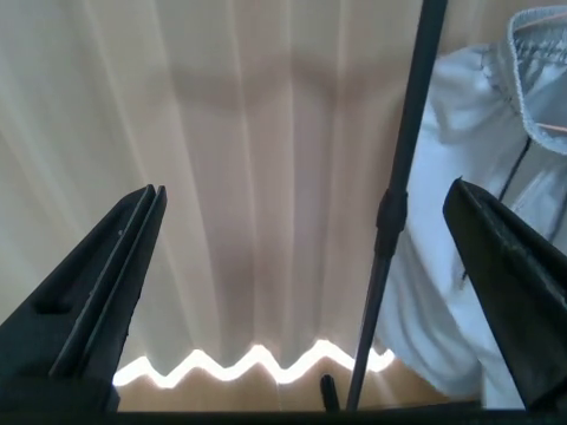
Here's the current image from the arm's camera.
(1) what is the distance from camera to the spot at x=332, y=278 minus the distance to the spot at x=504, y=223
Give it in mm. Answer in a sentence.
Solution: The spot at x=332, y=278 is 676 mm farther back.
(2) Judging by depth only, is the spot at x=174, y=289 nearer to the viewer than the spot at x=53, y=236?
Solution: no
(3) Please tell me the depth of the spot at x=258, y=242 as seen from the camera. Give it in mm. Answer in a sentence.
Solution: It's roughly 739 mm from the lens.
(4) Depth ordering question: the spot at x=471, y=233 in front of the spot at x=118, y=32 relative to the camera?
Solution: yes
